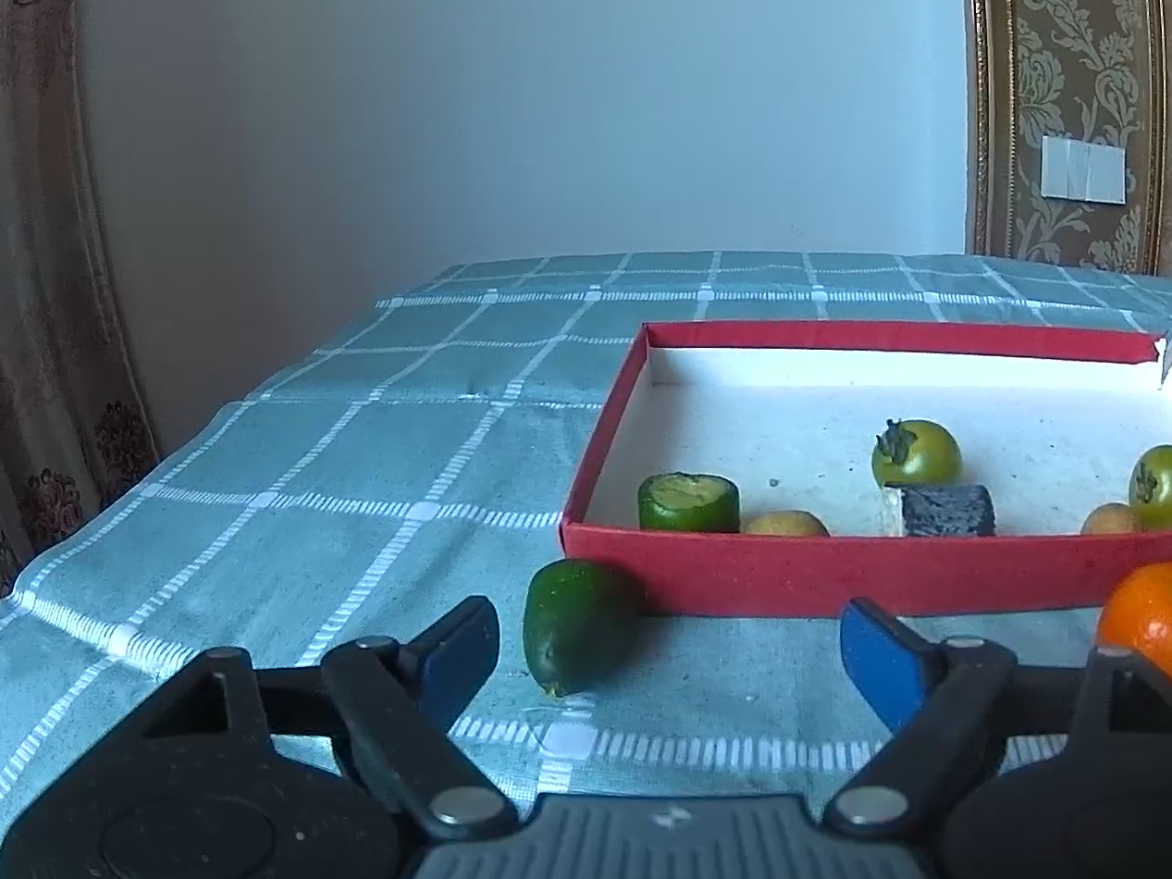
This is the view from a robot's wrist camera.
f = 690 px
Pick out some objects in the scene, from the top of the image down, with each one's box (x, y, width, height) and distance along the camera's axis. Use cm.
- white light switch: [1041, 135, 85, 69], 81.3 cm
- green tomato: [871, 420, 90, 67], 22.9 cm
- green cucumber piece: [637, 472, 104, 61], 20.9 cm
- brown potato: [1080, 502, 61, 33], 19.8 cm
- brown potato: [743, 510, 86, 27], 20.3 cm
- green cucumber piece: [523, 559, 120, 138], 17.7 cm

